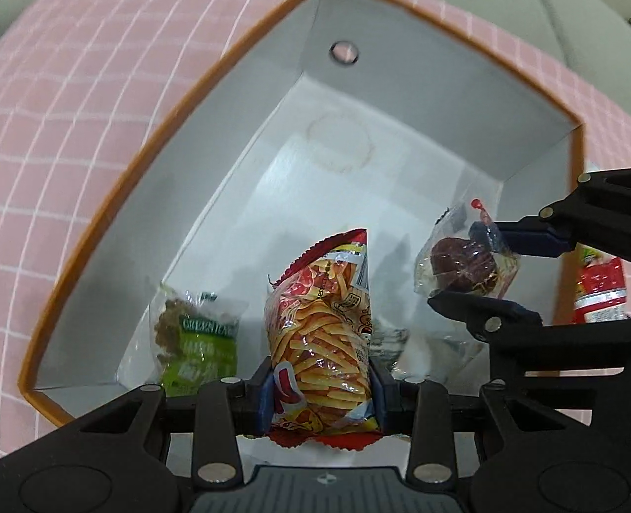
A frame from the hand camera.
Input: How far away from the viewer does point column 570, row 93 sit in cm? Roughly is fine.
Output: 39 cm.
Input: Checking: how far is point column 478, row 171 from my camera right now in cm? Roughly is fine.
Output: 30 cm.
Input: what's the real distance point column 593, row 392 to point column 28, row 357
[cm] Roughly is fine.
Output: 19 cm.
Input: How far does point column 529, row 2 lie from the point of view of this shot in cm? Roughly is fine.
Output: 47 cm.
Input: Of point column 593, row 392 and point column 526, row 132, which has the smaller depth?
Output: Point column 593, row 392.
